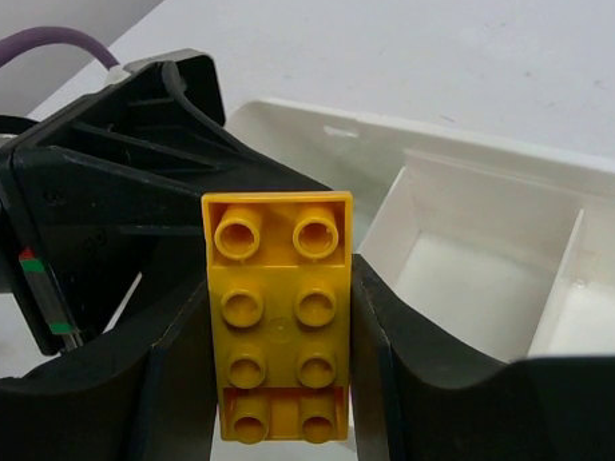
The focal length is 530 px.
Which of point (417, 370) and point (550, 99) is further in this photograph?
point (550, 99)

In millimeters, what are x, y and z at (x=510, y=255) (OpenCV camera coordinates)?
(111, 14, 292)

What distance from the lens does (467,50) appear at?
1.293 feet

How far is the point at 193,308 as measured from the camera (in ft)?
0.347

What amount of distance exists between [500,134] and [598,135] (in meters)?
0.057

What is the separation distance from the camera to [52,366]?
7.8cm

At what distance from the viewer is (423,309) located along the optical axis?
295 millimetres

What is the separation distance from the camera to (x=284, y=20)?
49.2cm

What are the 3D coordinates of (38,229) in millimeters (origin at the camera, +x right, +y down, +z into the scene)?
(-74, 0, 144)

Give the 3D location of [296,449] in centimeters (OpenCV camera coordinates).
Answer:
(-0.6, 11.5, 28.4)

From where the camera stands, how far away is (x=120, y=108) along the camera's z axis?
0.580ft

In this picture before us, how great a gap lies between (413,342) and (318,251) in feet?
0.110

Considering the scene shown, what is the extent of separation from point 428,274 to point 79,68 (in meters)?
0.519

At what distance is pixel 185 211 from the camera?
5.27 inches

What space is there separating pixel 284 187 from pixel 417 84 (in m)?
0.282

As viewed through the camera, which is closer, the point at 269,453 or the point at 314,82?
the point at 269,453

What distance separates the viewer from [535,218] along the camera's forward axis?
25.3cm

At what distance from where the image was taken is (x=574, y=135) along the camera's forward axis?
0.325 metres

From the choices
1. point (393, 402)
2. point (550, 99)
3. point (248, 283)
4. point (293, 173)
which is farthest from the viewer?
point (550, 99)

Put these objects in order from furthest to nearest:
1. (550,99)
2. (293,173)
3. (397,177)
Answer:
(550,99) → (397,177) → (293,173)

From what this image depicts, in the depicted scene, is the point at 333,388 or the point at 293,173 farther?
the point at 293,173

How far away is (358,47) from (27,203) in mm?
352

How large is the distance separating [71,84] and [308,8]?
27.0 cm
